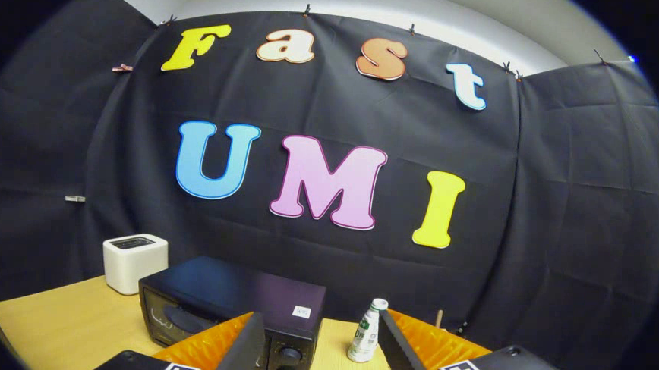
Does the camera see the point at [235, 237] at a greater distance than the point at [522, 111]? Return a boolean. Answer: false
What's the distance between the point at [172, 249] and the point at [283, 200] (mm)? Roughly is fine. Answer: roughly 472 millimeters
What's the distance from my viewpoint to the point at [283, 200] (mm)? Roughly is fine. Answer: roughly 815 millimeters
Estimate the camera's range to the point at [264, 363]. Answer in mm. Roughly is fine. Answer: roughly 280 millimeters
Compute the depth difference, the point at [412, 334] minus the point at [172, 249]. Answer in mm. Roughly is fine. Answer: roughly -657 millimeters
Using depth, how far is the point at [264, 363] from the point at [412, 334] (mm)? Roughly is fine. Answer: roughly 328 millimeters
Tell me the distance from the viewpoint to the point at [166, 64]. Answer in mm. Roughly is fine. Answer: roughly 827 millimeters
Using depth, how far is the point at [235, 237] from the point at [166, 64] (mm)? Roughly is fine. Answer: roughly 965 millimeters
